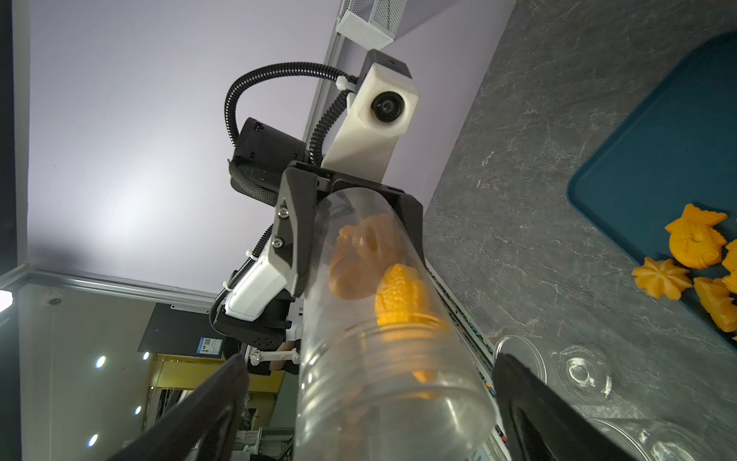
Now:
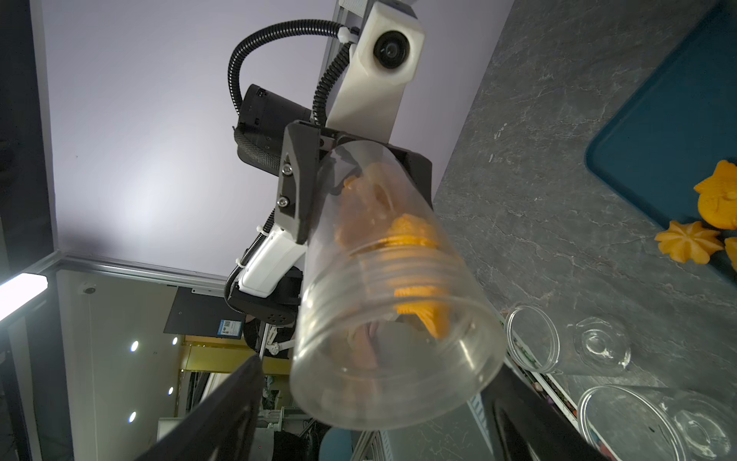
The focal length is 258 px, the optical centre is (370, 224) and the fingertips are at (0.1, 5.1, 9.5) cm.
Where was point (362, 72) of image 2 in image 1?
[360, 124]
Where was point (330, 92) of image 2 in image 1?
[327, 133]
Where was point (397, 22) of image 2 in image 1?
[394, 85]
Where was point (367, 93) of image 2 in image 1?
[362, 141]
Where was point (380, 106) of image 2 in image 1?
[374, 151]
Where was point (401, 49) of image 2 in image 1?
[397, 106]
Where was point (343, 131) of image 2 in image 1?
[338, 172]
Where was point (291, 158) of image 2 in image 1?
[288, 203]
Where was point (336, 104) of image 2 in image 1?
[332, 147]
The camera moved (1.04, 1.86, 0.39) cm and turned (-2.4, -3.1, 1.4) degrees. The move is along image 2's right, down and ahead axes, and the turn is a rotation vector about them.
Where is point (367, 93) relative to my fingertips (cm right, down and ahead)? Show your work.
In image 1: (362, 141)
Lens distortion: small, but non-square pixels can throw off triangulation
Estimated depth ≈ 16.9 cm
Right of the camera ≈ -0.2 cm
Down from the camera ≈ -8.0 cm
From the fingertips = (right, down, depth) - fingertips = (-0.2, -8.0, 16.9) - (0.1, 5.1, 9.5) = (-0.3, -13.1, 7.4) cm
If I closed now, would that point be between the fingertips? no
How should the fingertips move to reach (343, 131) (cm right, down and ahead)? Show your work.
In image 1: (338, 172)
Lens distortion: small, but non-square pixels can throw off triangulation
Estimated depth ≈ 18.9 cm
Right of the camera ≈ -2.0 cm
Down from the camera ≈ -6.3 cm
From the fingertips = (right, down, depth) - fingertips = (-2.0, -6.3, 18.9) - (0.1, 5.1, 9.5) = (-2.1, -11.4, 9.4) cm
If I closed now, would that point be between the fingertips? no
